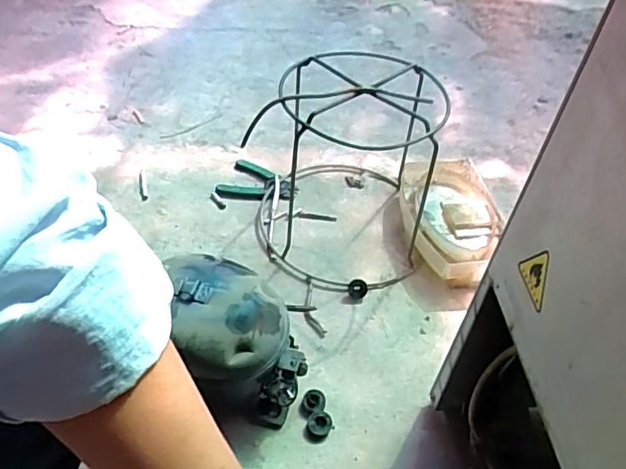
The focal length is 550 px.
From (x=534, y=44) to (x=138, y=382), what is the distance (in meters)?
1.430

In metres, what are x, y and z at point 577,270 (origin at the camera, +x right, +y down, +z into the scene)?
(0.170, 0.023, 0.353)

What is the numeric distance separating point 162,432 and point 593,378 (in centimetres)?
25.7

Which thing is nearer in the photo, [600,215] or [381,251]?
[600,215]

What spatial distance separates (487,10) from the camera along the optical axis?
58.95 inches

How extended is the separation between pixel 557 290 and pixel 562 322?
23 millimetres

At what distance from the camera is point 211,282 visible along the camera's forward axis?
0.580 meters

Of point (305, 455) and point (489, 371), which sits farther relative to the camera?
point (305, 455)

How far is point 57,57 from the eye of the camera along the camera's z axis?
1.213 meters

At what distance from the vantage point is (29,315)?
224mm

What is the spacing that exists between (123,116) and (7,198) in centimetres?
88.4

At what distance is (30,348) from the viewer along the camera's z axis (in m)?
0.236

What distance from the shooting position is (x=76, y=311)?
0.767 feet

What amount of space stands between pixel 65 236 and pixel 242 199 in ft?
2.222

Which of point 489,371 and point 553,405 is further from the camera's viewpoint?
point 489,371

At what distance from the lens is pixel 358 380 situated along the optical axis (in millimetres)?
693

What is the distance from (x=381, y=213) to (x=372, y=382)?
314 mm

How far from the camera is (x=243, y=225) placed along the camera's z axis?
2.881 ft

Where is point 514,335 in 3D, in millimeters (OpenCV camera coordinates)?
(161, 81, 437)

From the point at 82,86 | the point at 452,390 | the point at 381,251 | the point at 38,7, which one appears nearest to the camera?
the point at 452,390

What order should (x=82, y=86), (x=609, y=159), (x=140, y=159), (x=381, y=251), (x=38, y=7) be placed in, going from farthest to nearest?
1. (x=38, y=7)
2. (x=82, y=86)
3. (x=140, y=159)
4. (x=381, y=251)
5. (x=609, y=159)

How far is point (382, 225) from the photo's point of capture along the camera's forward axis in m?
0.886

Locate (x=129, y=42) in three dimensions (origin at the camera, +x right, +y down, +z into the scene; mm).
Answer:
(-418, -437, 1243)
